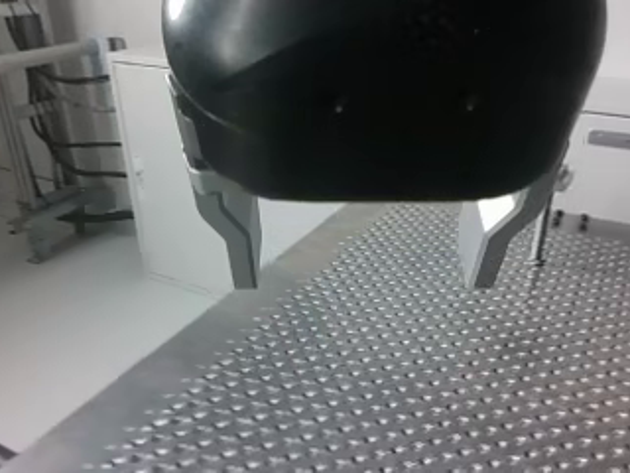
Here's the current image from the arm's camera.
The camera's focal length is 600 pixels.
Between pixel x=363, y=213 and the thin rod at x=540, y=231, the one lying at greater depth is pixel x=363, y=213.
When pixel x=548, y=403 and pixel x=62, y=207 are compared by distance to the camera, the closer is pixel x=548, y=403.
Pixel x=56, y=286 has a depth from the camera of 7 ft.
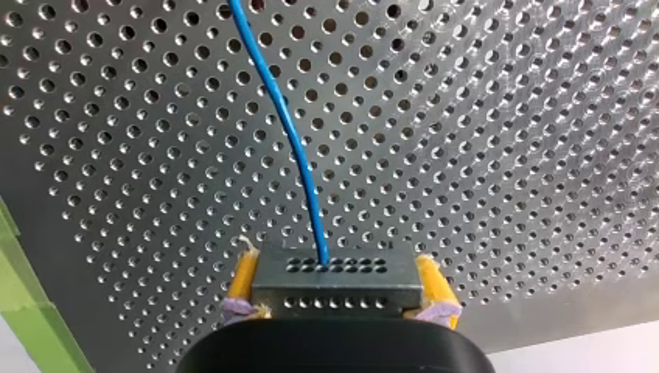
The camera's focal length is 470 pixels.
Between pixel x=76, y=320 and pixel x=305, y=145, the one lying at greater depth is pixel x=76, y=320.
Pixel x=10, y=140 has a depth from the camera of 1 ft.
